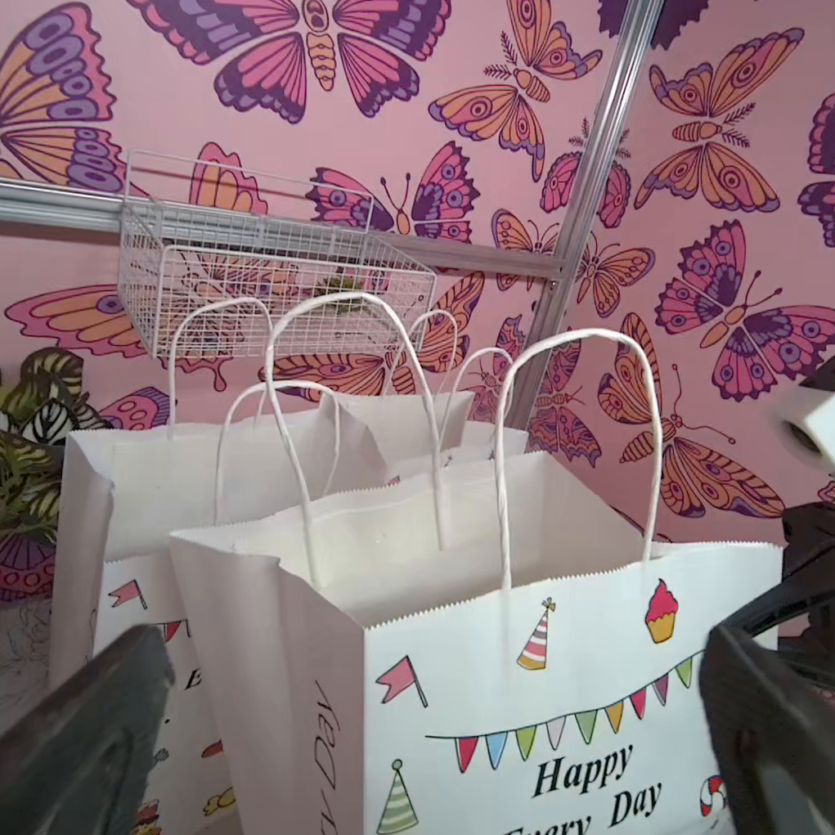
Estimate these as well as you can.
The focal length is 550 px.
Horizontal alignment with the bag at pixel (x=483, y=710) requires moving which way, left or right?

right

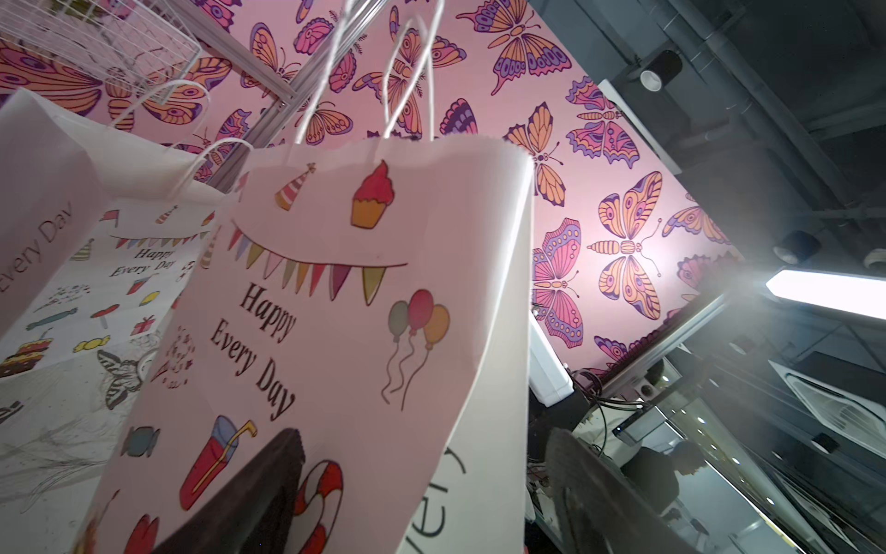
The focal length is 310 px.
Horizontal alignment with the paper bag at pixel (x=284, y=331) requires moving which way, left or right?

left

